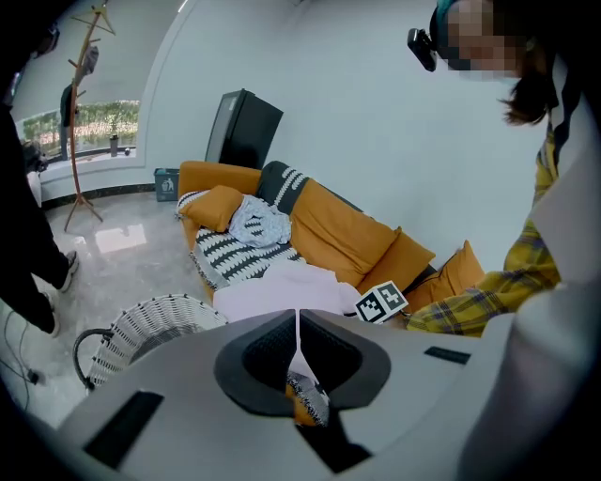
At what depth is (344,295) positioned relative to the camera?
0.408m

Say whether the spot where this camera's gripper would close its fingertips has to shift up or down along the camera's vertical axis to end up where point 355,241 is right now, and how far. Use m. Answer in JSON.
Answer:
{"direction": "up", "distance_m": 0.050}

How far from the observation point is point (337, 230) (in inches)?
23.35

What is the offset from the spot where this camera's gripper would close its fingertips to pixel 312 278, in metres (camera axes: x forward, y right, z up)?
(0.327, 0.045, -0.065)

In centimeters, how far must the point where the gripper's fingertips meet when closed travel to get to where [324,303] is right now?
29.9

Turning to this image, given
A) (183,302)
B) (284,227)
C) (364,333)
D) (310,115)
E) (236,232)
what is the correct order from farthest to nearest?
1. (310,115)
2. (284,227)
3. (236,232)
4. (183,302)
5. (364,333)

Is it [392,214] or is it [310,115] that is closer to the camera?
[392,214]

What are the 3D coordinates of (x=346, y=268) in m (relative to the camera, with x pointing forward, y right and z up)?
(0.559, 0.209, -0.112)

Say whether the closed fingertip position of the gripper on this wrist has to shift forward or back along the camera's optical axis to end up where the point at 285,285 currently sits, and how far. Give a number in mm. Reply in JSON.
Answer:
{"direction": "forward", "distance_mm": 304}

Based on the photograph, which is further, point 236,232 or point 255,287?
point 236,232

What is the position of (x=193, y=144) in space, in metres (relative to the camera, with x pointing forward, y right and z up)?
(1.059, -1.000, 0.960)

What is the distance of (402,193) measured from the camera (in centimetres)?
55.8

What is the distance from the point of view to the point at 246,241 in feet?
1.767

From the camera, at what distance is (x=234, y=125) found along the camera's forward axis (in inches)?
30.00

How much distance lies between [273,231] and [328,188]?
438mm

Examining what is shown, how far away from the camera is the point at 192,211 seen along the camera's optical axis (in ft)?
1.481

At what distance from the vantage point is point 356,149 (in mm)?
656

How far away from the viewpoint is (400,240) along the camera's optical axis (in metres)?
0.484

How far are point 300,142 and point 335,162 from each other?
336mm

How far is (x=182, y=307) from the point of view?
0.296 metres

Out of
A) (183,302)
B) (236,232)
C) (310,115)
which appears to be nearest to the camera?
(183,302)

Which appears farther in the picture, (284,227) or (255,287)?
(284,227)

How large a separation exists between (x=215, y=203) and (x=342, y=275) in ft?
1.951

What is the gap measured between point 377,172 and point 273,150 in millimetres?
836

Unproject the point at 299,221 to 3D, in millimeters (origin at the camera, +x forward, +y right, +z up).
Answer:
(697, 19, 99)

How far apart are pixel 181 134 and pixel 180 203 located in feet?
3.150

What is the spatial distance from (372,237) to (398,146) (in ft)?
1.581
